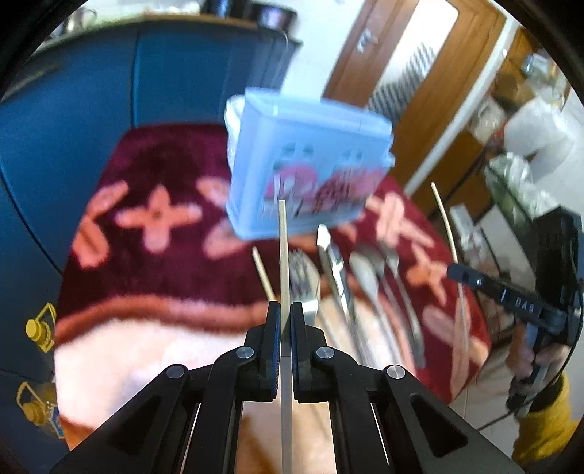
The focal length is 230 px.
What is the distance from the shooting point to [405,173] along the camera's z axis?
57.78 inches

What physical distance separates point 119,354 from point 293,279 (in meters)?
0.168

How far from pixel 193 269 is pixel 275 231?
10.0cm

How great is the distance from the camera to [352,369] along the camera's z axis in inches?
2.69

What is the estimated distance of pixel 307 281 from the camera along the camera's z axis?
0.698 feet

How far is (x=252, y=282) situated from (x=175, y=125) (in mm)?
354

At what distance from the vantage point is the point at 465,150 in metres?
0.943

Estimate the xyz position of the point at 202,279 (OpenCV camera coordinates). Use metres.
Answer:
(-0.075, 0.026, 0.188)

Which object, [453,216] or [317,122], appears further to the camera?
[453,216]

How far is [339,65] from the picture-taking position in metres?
1.070

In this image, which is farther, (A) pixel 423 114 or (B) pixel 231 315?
(A) pixel 423 114

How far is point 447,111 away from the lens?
100.1cm

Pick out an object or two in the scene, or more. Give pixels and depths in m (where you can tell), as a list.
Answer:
- pale chopstick (283, 251)
- knife (334, 262): 0.234 m
- red flowered cloth (153, 174): 0.255 m
- light blue utensil box (303, 160): 0.183 m
- white spoon (368, 271): 0.245 m

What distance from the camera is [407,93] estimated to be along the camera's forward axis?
1.061 meters

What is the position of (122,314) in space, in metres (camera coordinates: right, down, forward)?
(-0.134, 0.052, 0.142)

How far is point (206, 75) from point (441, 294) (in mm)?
906

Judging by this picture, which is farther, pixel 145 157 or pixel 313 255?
pixel 145 157

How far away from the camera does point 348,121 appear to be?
0.236 meters
